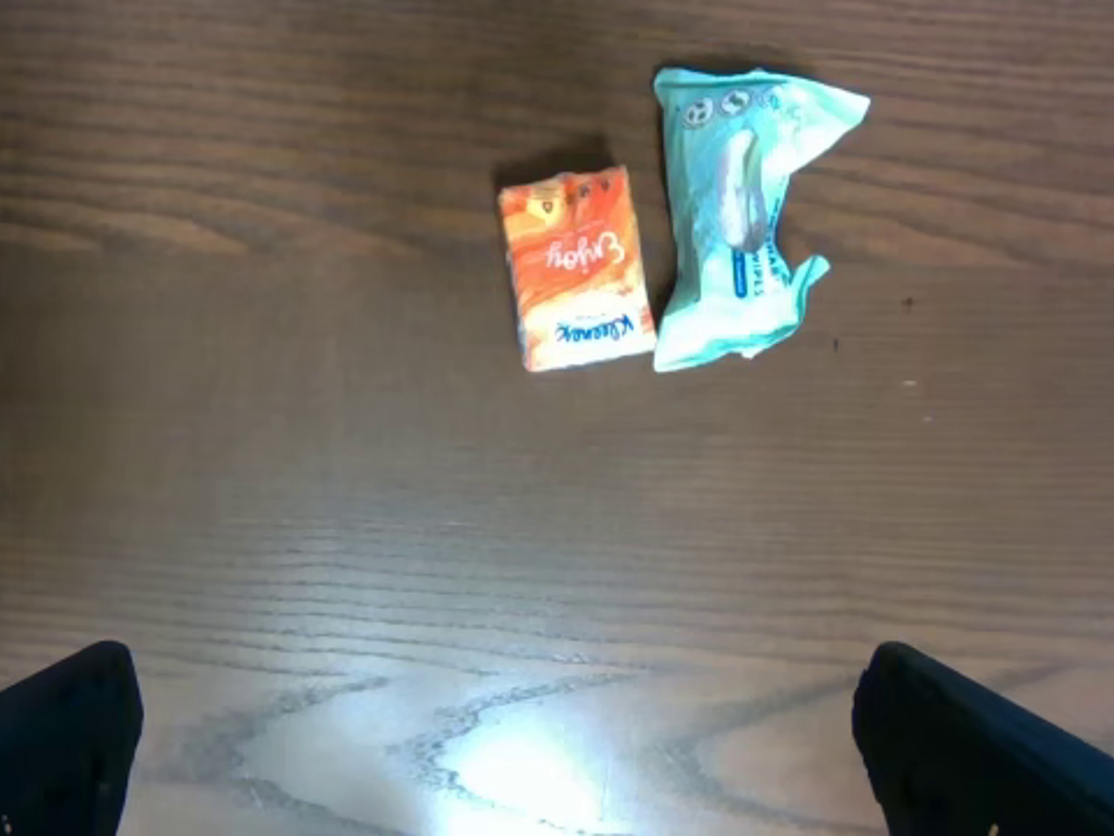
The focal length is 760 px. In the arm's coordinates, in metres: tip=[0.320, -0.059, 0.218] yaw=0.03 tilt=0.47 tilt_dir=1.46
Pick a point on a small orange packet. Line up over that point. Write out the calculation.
Small orange packet: pixel (565, 212)
Spot straight below the gripper: (456, 502)
Error right in the image ~ 0.041 m
Error up in the image ~ 0.117 m
Image right, in the arm's axes = (cos(yaw), sin(yaw)) = (cos(0.03), sin(0.03)) = (1.000, 0.030)
Image up, in the arm's axes = (-sin(yaw), cos(yaw)) = (-0.030, 1.000)
Move = error right * image right + error up * image up = 0.041 * (1.000, 0.030) + 0.117 * (-0.030, 1.000) = (0.037, 0.118) m
New position = tip + move = (0.320, -0.059) + (0.037, 0.118) = (0.357, 0.059) m
Length of the move = sqrt(0.037**2 + 0.118**2) = 0.124 m
Lined up before moving (within 0.02 m)? 0.124 >= 0.02, so no
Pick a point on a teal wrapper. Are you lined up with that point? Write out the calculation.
Teal wrapper: pixel (760, 119)
Spot straight below the gripper: (456, 502)
Error right in the image ~ 0.113 m
Error up in the image ~ 0.150 m
Image right, in the arm's axes = (cos(yaw), sin(yaw)) = (cos(0.03), sin(0.03)) = (1.000, 0.030)
Image up, in the arm's axes = (-sin(yaw), cos(yaw)) = (-0.030, 1.000)
Move = error right * image right + error up * image up = 0.113 * (1.000, 0.030) + 0.150 * (-0.030, 1.000) = (0.108, 0.153) m
New position = tip + move = (0.320, -0.059) + (0.108, 0.153) = (0.428, 0.094) m
Length of the move = sqrt(0.108**2 + 0.153**2) = 0.187 m
Lined up (within 0.02 m)? 0.187 >= 0.02, so no
